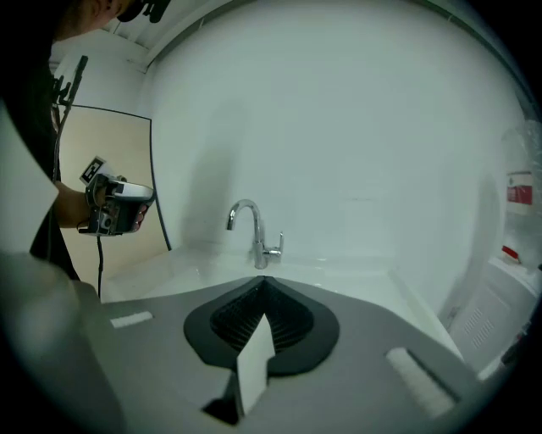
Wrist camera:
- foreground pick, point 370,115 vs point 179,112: point 370,115
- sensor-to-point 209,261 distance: 22 in
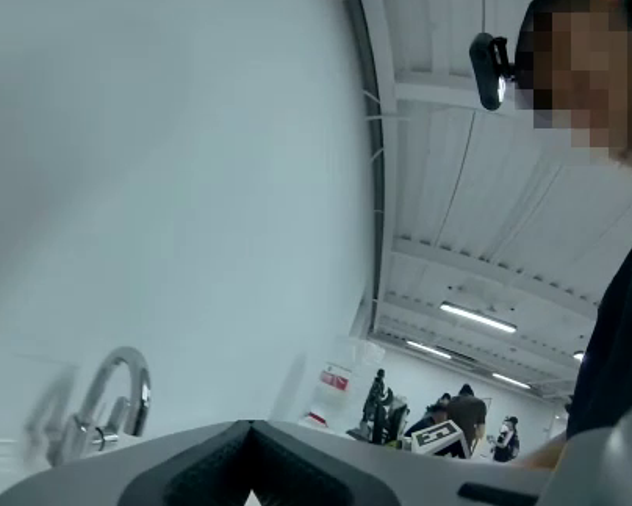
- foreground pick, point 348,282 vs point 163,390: point 163,390
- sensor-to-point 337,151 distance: 49 in
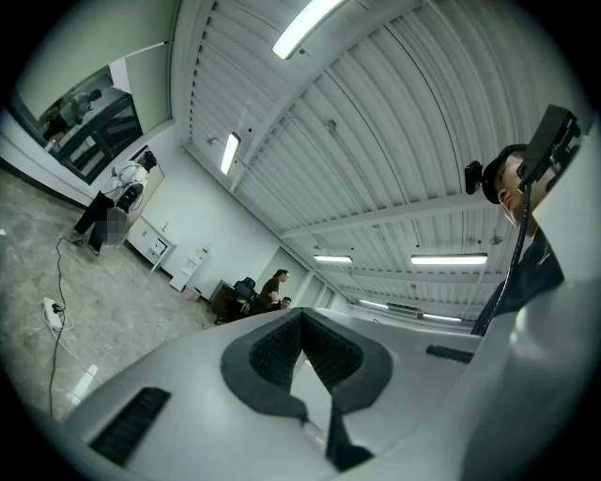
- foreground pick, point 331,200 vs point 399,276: point 331,200
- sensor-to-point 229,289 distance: 121 in
